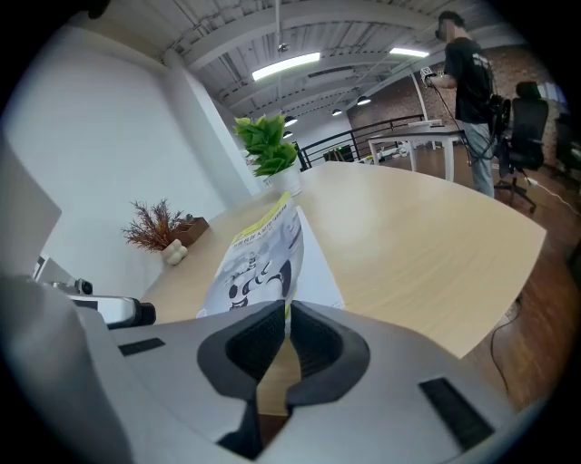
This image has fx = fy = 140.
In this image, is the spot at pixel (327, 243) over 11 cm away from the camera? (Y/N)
Y

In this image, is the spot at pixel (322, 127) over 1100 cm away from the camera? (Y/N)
N

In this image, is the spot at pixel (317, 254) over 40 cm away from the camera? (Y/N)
N

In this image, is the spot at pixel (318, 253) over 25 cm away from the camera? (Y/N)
N

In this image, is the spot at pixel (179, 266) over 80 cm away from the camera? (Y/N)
N

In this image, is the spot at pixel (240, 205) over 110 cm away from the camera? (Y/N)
N

